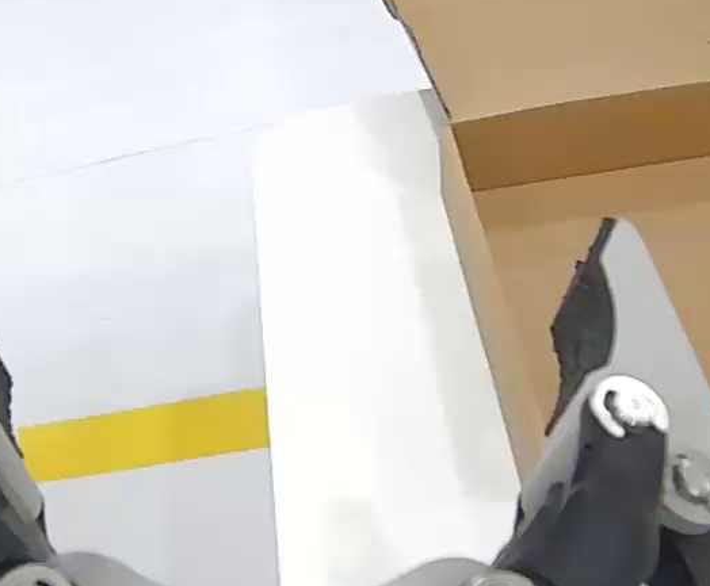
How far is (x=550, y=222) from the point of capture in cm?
44.9

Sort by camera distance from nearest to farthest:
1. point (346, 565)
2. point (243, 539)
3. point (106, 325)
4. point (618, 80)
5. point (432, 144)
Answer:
point (346, 565), point (618, 80), point (432, 144), point (243, 539), point (106, 325)

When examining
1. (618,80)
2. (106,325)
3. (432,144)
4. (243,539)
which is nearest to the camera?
(618,80)

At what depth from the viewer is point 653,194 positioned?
0.457 m

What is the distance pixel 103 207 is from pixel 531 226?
110.3 cm

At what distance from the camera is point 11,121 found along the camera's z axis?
1.477 meters

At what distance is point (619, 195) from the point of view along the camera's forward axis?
0.458 metres

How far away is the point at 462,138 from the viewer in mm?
433

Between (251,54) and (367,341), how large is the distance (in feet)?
4.158

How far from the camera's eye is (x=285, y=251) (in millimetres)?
454

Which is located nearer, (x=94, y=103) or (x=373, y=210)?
(x=373, y=210)

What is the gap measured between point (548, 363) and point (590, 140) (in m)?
0.163

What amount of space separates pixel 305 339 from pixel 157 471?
2.517ft

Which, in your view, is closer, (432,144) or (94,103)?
(432,144)

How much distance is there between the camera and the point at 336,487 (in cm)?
37.0

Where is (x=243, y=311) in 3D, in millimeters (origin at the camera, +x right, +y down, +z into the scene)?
(-202, 35, 1189)

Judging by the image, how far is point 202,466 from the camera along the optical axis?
1.079 m

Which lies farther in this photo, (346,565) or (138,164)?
(138,164)

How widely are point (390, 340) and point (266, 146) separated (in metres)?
0.194

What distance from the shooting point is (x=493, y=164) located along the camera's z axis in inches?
18.05

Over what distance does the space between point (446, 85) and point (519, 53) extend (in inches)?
2.65

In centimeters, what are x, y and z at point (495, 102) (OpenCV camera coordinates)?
(9.3, -12.5, 43.1)

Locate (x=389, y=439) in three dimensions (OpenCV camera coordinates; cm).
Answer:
(1.8, 8.0, 38.3)
